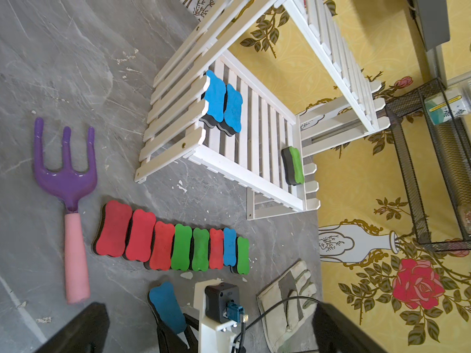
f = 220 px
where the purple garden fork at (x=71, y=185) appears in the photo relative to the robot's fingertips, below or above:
above
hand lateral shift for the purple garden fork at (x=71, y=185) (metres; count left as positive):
0.18
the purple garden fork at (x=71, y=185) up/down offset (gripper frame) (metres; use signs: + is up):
-0.04
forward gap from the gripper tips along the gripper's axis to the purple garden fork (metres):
0.20
